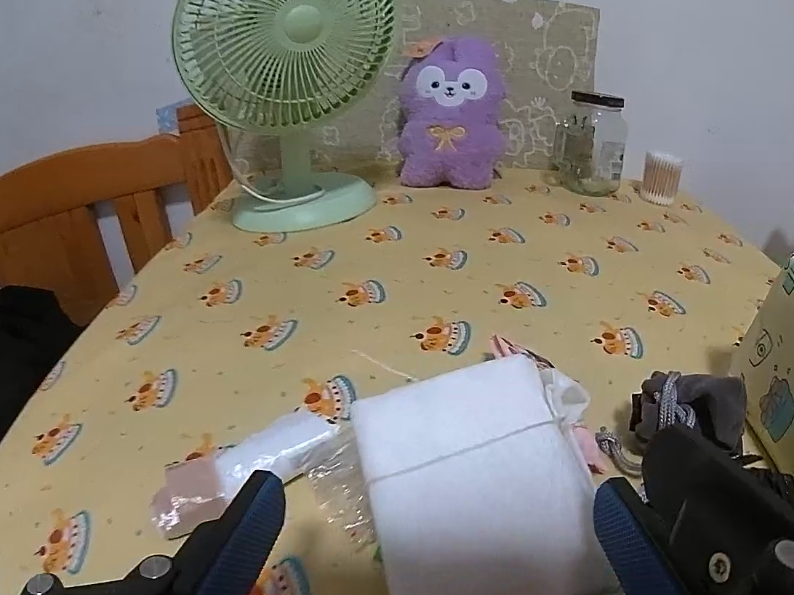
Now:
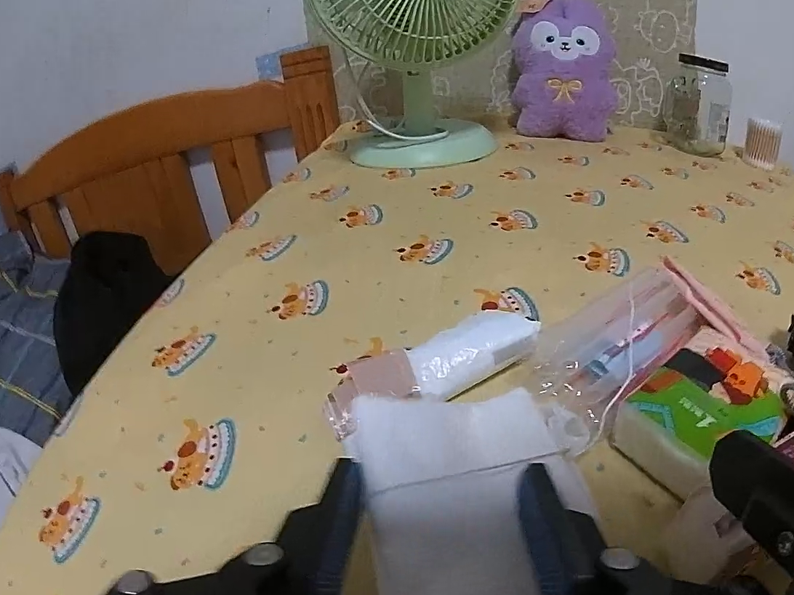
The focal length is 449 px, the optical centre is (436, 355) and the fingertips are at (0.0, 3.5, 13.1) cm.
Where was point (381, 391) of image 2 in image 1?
[191, 496]
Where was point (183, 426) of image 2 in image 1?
[53, 514]
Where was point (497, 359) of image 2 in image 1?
[296, 464]
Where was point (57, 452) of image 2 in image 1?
out of view
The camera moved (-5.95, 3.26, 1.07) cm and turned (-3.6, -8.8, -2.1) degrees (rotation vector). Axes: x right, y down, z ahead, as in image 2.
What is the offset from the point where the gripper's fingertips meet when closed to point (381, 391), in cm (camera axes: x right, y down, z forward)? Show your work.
Match in image 1: (191, 496)
Lens distortion: too large to triangulate
Depth ≈ 17.2 cm
Right of the camera = (x − centre x) × depth / focal length = (381 − 436) × 17.2 / 449 = -2.1 cm
Down from the camera = (y − centre y) × depth / focal length = (391 − 355) × 17.2 / 449 = 1.4 cm
From the fingertips = (right, down, depth) − fingertips = (-2.1, 1.4, 17.2) − (0.0, 3.5, 13.1) = (-2.1, -2.1, 4.1) cm
Between the fingers? no
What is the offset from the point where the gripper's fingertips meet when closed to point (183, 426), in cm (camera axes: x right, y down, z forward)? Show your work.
Match in image 1: (53, 514)
Lens distortion: too large to triangulate
Depth ≈ 18.3 cm
Right of the camera ≈ -11.7 cm
Down from the camera ≈ 3.3 cm
From the fingertips = (right, down, depth) − fingertips = (-11.7, 3.3, 18.3) − (0.0, 3.5, 13.1) = (-11.7, -0.2, 5.2) cm
Between the fingers? no
